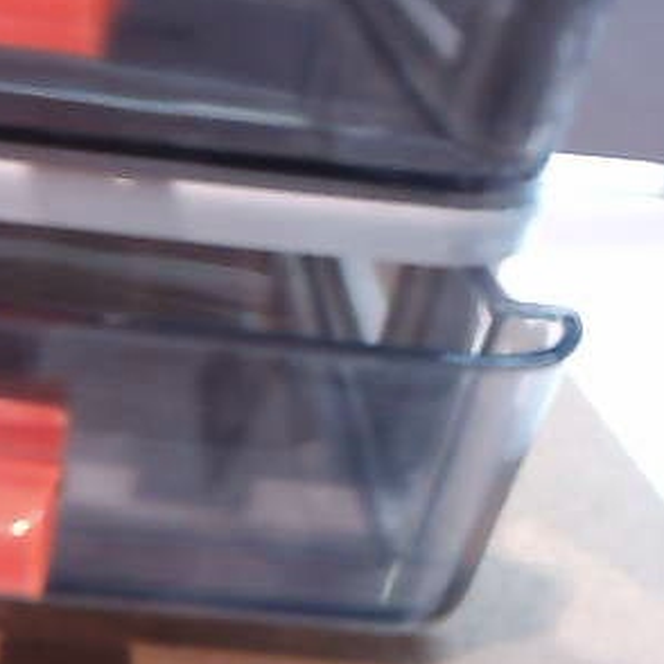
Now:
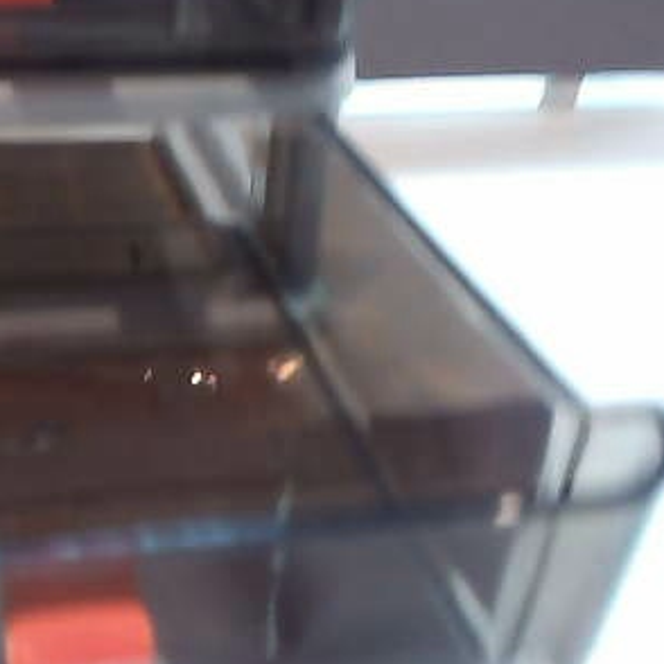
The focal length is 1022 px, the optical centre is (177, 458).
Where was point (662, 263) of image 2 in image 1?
out of view
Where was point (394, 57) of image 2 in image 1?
hidden
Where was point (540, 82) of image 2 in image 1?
[660, 179]
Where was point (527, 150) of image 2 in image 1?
[641, 253]
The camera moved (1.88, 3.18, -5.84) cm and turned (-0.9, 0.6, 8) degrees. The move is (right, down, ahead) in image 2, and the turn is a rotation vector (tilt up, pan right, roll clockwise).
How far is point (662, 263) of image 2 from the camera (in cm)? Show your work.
Match in image 1: out of view, so can't triangulate
Depth by eye ≈ 49.4 cm
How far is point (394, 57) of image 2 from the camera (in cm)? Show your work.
Match in image 1: hidden, so can't triangulate
Depth by eye ≈ 62.9 cm
